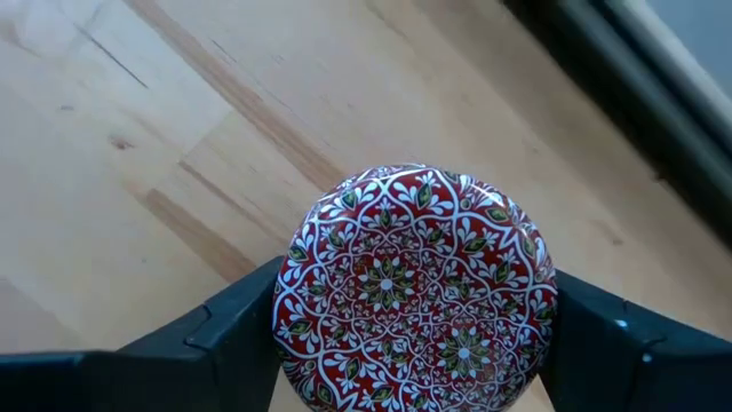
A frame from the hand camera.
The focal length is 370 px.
Input: Find the gripper displacement, left-right and up-down in the camera view, that aligns it with the dark rail at (652, 79).
Output: Move 0.092 m right and 0.052 m up to align with the dark rail at (652, 79).
